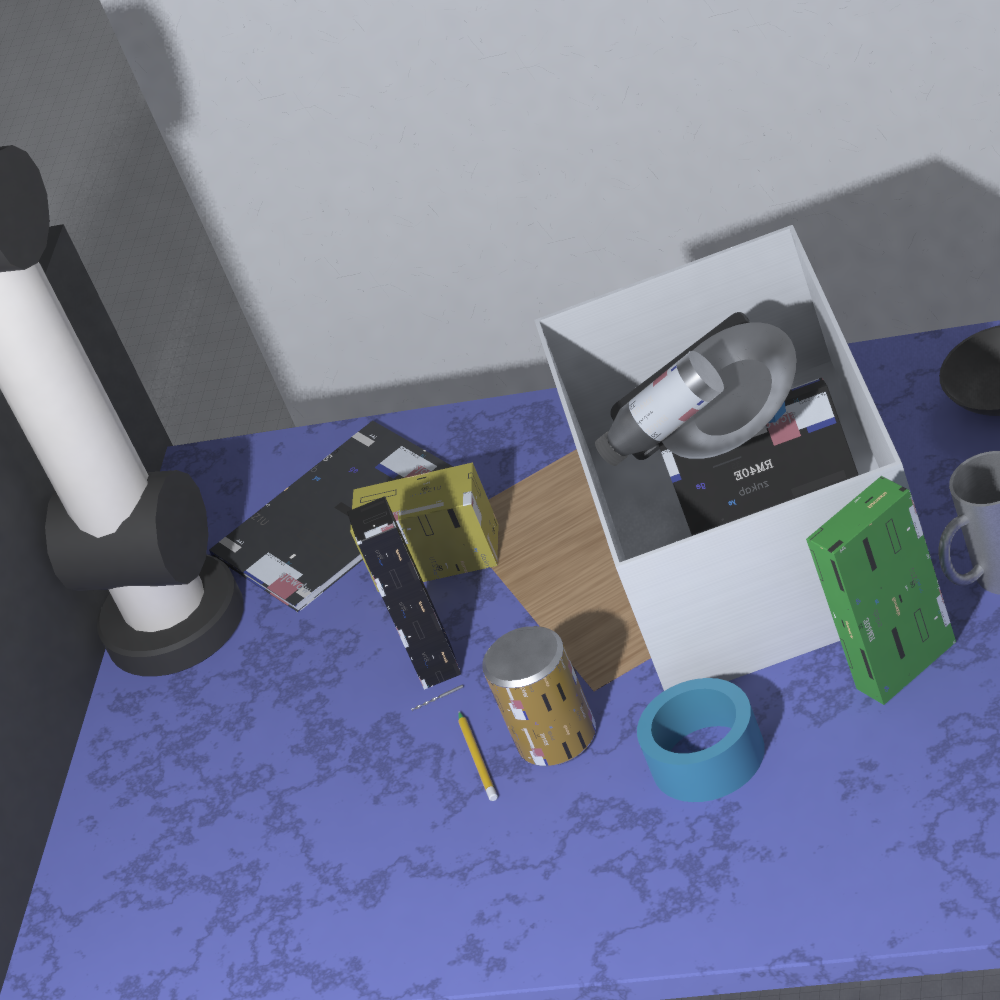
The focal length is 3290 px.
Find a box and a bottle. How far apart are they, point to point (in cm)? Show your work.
Box: pixel (403, 592), depth: about 297.1 cm
Bottle: pixel (661, 408), depth: about 298.6 cm
Difference in the image plane: about 28.7 cm
Depth difference = 298.6 - 297.1 = 1.5 cm
Distance = sqrt(difference in the image plane^2 + depth difference^2) = sqrt(28.7^2 + 1.5^2) = 28.7 cm
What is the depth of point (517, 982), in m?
2.743
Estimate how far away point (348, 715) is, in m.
3.051
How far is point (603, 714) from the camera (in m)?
2.948
